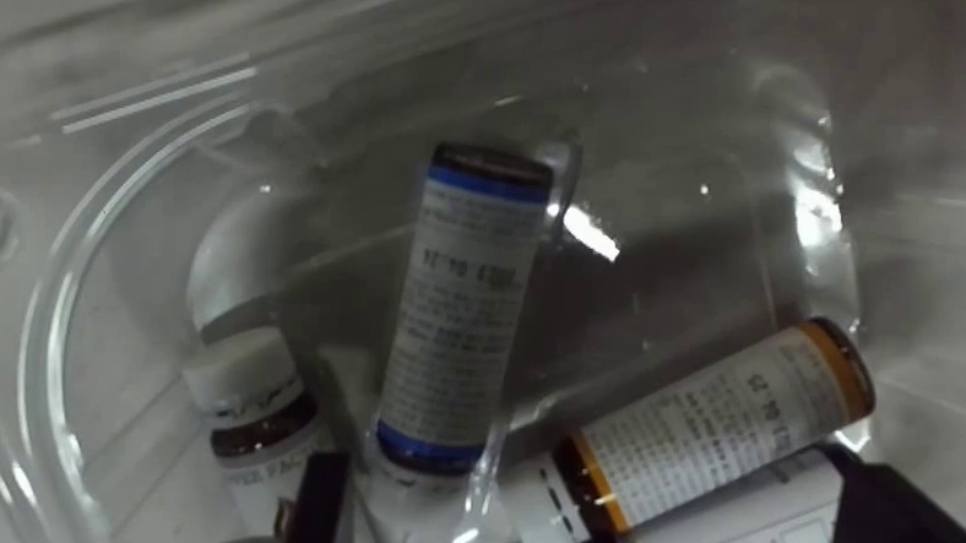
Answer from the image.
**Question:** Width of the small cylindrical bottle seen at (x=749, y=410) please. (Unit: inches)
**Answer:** 0.9

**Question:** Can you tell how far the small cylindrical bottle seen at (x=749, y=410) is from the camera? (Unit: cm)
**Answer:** 18.1

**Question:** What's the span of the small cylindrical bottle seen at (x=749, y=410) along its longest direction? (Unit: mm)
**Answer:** 77

